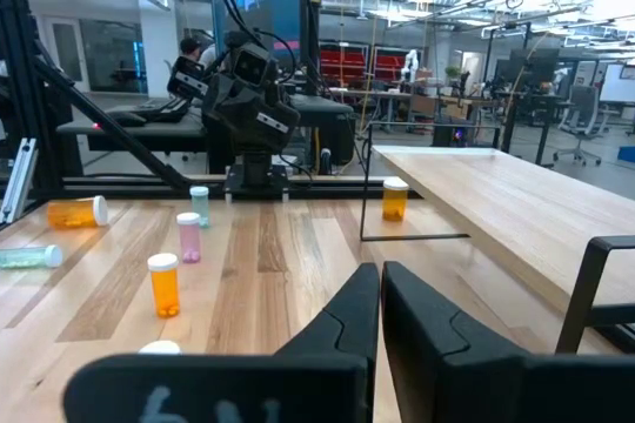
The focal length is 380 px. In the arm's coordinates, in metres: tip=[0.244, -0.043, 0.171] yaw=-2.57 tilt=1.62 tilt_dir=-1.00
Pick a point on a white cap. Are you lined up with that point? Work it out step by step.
White cap: at (164, 262)
Going straight down, the gripper lands: below the image
Gap right in the image ≈ -0.178 m
Gap up in the image ≈ 0.236 m
Image right, in the arm's axes = (cos(yaw), sin(yaw)) = (cos(-2.57), sin(-2.57)) = (-0.841, -0.541)
Image up, in the arm's axes = (-sin(yaw), cos(yaw)) = (0.541, -0.841)
Move = gap right · image right + gap up · image up = -0.178 · (-0.841, -0.541) + 0.236 · (0.541, -0.841) = (0.277, -0.102) m
Goal = tip + move = (0.244, -0.043) + (0.277, -0.102) = (0.521, -0.145) m
Distance to move = √(0.277² + (-0.102)²) = 0.295 m
Lined up (within 0.02 m)? 0.295 ≥ 0.02, so no
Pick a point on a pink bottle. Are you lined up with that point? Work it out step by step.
Pink bottle: at (189, 219)
Going straight down, the gripper lands: below the image
Gap right in the image ≈ -0.196 m
Gap up in the image ≈ 0.348 m
Image right, in the arm's axes = (cos(yaw), sin(yaw)) = (cos(-2.57), sin(-2.57)) = (-0.841, -0.541)
Image up, in the arm's axes = (-sin(yaw), cos(yaw)) = (0.541, -0.841)
Move = gap right · image right + gap up · image up = -0.196 · (-0.841, -0.541) + 0.348 · (0.541, -0.841) = (0.353, -0.187) m
Goal = tip + move = (0.244, -0.043) + (0.353, -0.187) = (0.597, -0.230) m
Distance to move = √(0.353² + (-0.187)²) = 0.399 m
Lined up (within 0.02 m)? 0.399 ≥ 0.02, so no
